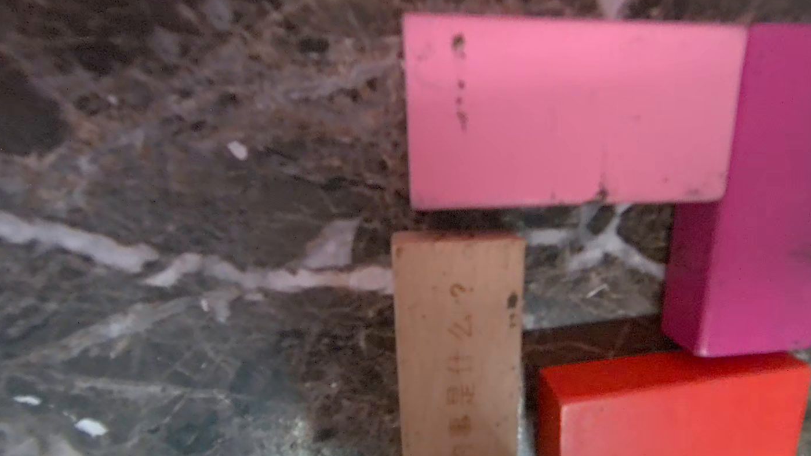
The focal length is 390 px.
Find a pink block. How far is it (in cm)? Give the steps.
Location: (556, 110)
Edges: (408, 111), (734, 121)
Size in the image = √((734 − 408)² + (121 − 111)²) = 326 px
Real size ≈ 6.0 cm
Depth = focal length × real size ÷ size in the image = 390 × 6.0 ÷ 326 = 7.2 cm
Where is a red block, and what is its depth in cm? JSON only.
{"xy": [668, 424], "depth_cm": 8.8}
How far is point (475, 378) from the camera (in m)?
0.077
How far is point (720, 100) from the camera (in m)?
0.071
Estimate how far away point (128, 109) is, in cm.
7.2
